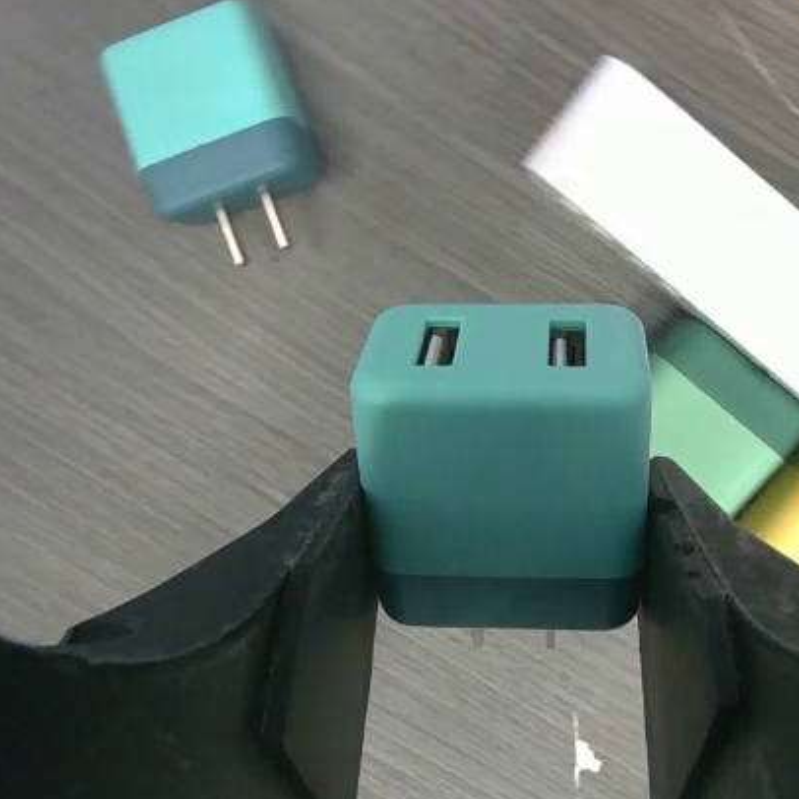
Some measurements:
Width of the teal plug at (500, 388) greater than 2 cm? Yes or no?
Yes

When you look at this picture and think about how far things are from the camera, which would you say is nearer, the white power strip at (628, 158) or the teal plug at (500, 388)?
The teal plug

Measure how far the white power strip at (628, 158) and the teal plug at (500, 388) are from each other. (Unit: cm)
Roughly 10.0 cm

